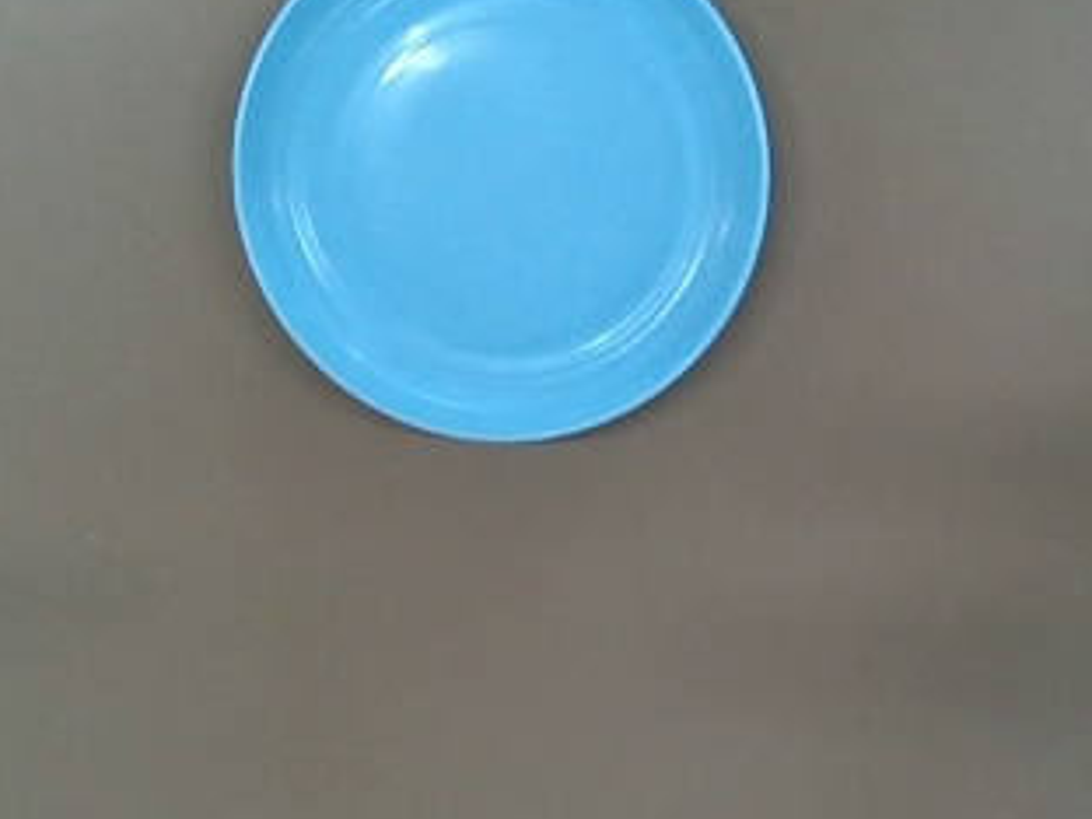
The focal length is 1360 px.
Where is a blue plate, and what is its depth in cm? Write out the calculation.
Location: (502, 145)
Edge pixels: (236, 171), (768, 171)
Apparent size = 768 - 236 = 532 px
Actual size ≈ 19.9 cm
Distance from the camera = focal length · actual size / apparent size = 1360 · 19.9 / 532 = 50.9 cm
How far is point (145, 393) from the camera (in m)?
0.547
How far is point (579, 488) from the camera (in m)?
0.555
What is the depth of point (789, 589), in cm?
56.5
